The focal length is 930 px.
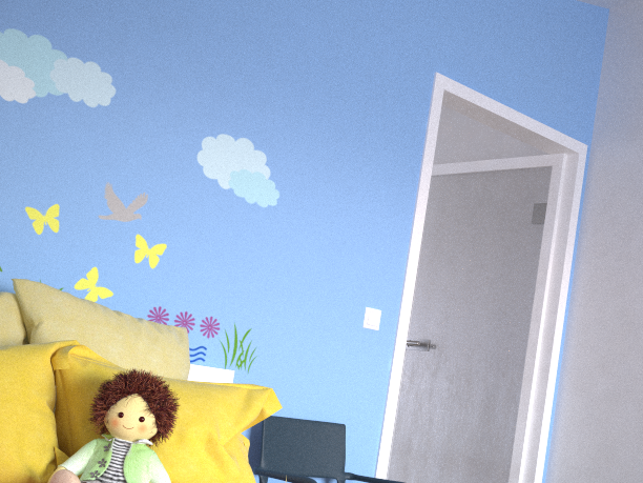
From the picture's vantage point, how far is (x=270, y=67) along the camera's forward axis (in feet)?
11.0

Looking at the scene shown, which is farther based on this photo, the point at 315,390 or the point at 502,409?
the point at 502,409

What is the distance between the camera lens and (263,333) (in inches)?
130

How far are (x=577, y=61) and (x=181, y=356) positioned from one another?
102 inches

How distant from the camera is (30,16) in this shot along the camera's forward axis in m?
2.86

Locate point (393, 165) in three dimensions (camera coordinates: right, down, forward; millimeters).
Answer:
(285, -297, 3696)

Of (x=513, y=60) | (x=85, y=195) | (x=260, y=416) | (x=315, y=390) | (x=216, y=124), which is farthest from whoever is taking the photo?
(x=513, y=60)

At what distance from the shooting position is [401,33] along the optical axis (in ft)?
12.3

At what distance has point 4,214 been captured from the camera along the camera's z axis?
2.79 metres

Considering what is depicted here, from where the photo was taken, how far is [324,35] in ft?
11.5

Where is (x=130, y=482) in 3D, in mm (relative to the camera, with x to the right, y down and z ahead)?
(-426, 538, 2083)

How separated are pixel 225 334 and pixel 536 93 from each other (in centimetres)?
193

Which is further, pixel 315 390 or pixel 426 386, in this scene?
pixel 426 386

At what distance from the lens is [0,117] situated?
2793 millimetres

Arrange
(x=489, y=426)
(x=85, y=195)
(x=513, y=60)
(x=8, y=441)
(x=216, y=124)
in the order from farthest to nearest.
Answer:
(x=489, y=426), (x=513, y=60), (x=216, y=124), (x=85, y=195), (x=8, y=441)

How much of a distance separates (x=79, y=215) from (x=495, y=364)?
2.32 metres

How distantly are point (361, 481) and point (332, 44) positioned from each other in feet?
5.30

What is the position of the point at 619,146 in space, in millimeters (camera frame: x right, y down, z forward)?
(1401, -447, 4335)

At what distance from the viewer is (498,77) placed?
4.08 meters

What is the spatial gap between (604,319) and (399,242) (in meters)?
1.15

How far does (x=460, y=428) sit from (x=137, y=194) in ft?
7.37

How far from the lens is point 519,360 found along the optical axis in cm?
437

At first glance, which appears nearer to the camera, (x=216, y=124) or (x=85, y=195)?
(x=85, y=195)
